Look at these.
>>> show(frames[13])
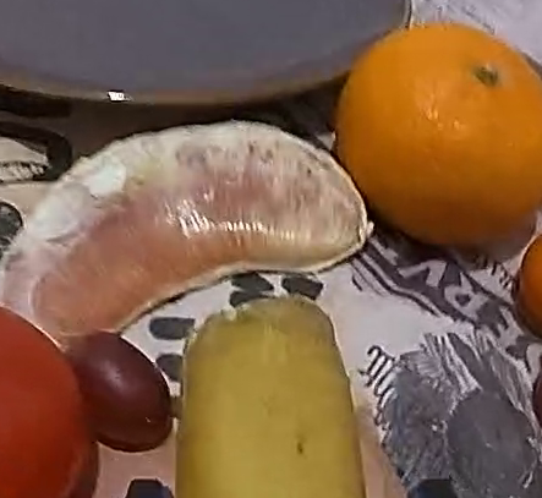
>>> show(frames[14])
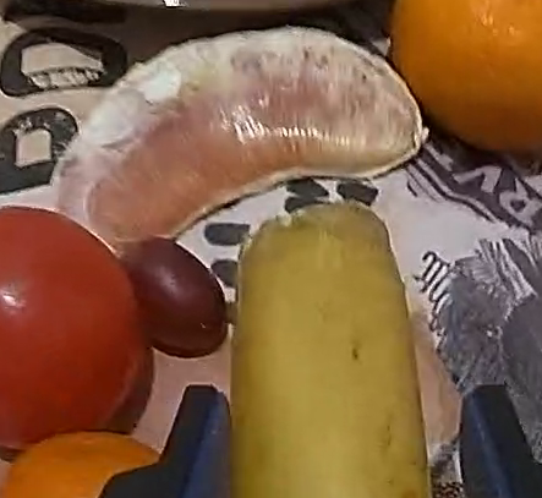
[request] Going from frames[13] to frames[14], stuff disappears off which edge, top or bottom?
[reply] top
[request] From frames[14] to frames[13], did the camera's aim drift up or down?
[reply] up
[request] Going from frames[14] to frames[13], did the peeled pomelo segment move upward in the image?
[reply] no
